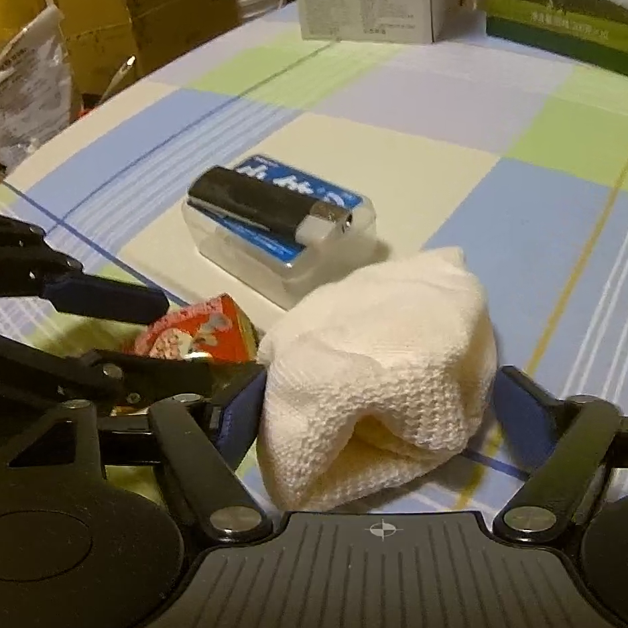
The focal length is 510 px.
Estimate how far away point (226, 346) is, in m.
0.186
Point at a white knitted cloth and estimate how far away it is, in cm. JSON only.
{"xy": [381, 364], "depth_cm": 11.9}
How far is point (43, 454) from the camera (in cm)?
6.7
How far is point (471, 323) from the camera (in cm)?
13.1
